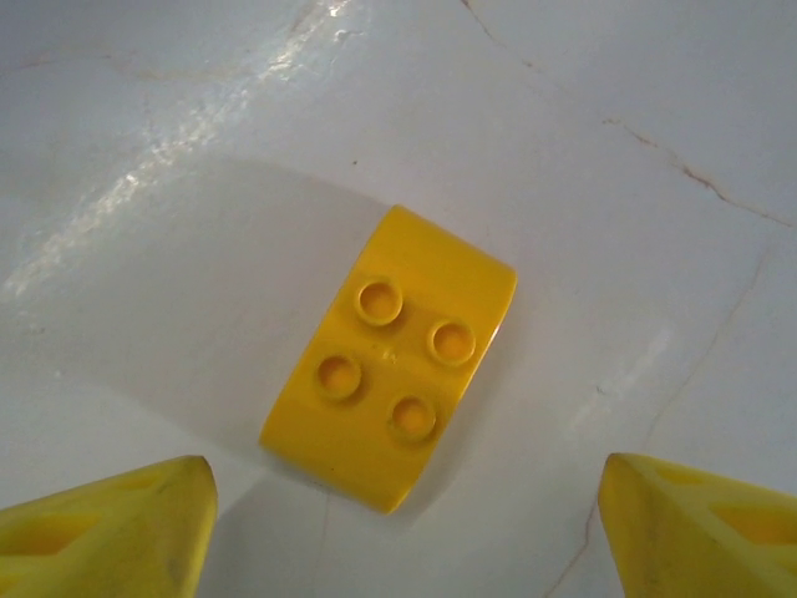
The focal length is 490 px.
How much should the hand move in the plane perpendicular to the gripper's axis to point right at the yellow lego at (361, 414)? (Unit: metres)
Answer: That's 0.009 m left and 0.011 m up.
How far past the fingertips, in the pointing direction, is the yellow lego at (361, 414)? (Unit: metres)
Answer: Estimated 0.006 m.
